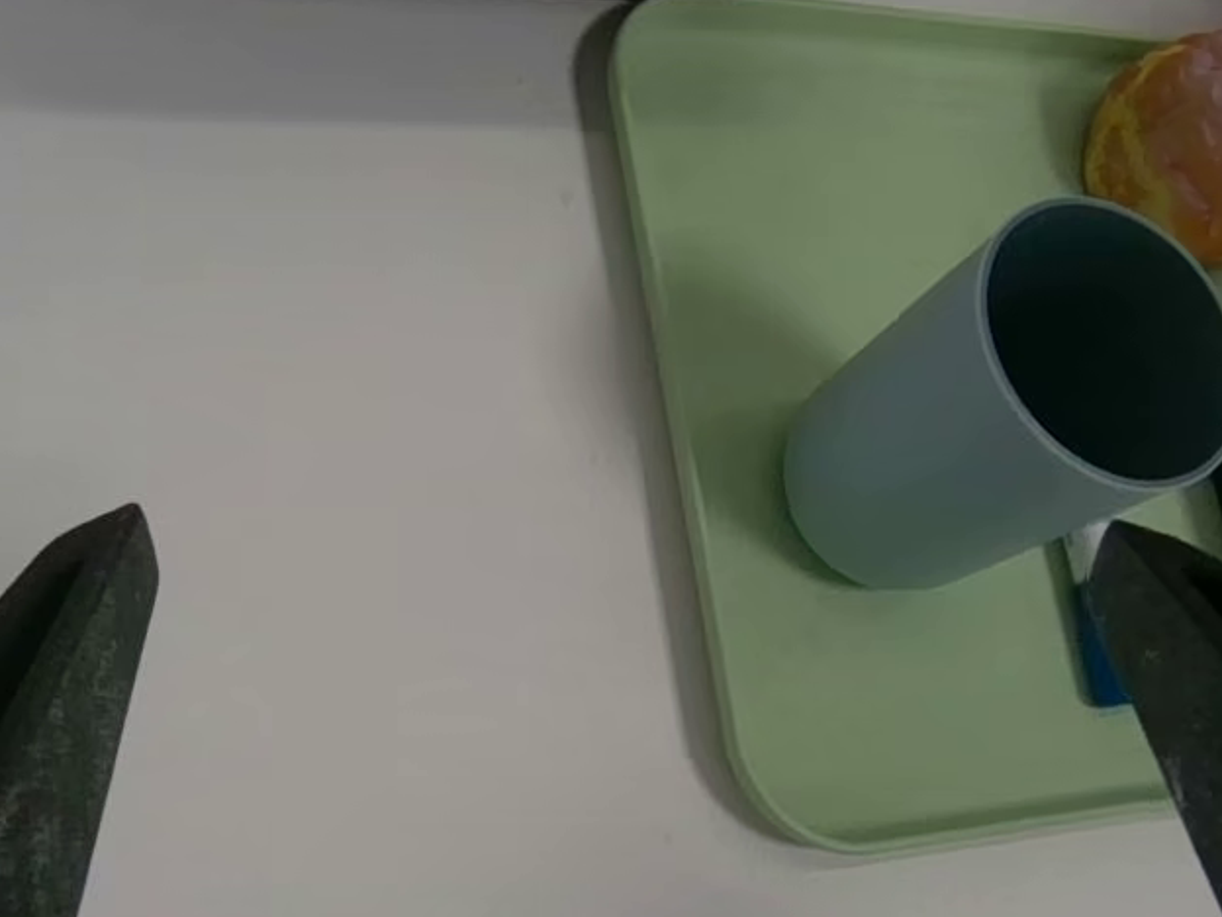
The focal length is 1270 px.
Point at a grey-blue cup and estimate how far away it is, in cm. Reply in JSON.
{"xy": [997, 432], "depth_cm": 27.5}
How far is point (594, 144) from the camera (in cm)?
38.4
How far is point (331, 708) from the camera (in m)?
0.314
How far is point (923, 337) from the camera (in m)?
0.289
